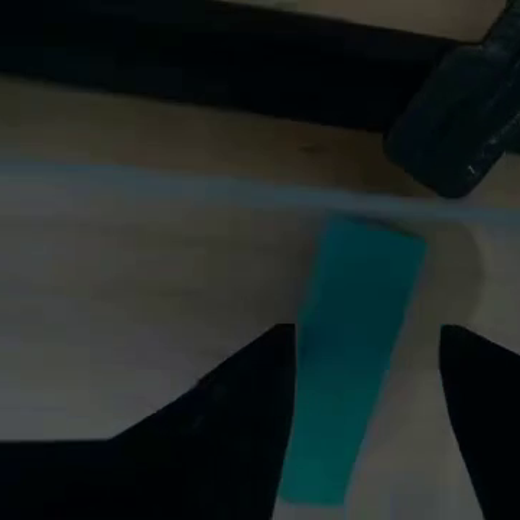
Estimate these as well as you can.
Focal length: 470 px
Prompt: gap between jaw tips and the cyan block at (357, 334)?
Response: 0.012 m

